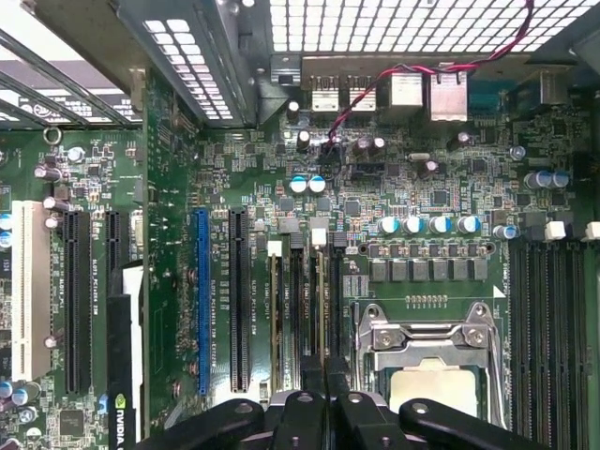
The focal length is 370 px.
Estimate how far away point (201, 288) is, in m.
0.180
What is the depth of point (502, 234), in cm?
18.7
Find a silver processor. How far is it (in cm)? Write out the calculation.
Pixel: (427, 384)
Opposite edges: (390, 383), (475, 388)
Size in pixels = √((475 - 390)² + (388 - 383)²) = 85 px
True size ≈ 4.3 cm
Distance = focal length × true size / size in pixels = 370 × 4.3 / 85 = 18.7 cm
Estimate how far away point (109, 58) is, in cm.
11.5
